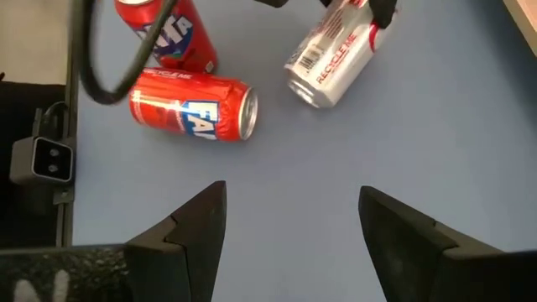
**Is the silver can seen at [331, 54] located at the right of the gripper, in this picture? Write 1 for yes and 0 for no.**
1

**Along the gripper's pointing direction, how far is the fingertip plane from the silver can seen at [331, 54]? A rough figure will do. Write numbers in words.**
Sixteen centimetres

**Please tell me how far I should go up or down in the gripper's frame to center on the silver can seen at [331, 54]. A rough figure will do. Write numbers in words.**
Five centimetres up

